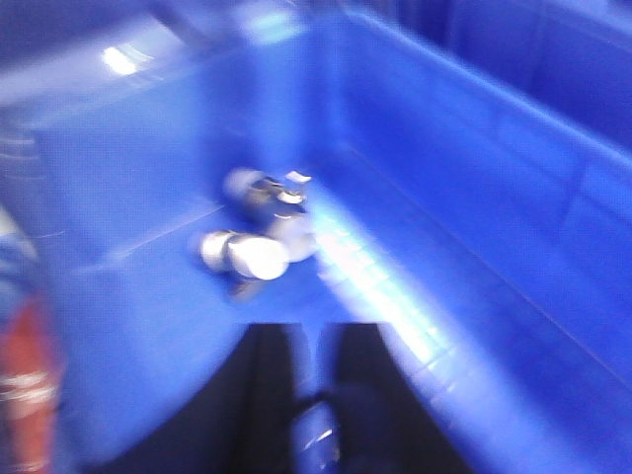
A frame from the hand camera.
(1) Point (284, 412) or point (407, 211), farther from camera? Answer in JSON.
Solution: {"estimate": "point (407, 211)"}
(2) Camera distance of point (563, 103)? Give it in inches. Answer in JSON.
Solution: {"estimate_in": 18.5}
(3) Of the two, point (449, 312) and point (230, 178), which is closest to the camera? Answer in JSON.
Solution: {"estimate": "point (449, 312)"}
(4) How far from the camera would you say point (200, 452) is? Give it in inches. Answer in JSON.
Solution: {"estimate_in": 2.8}
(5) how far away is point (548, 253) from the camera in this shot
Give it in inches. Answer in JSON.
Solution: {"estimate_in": 14.0}
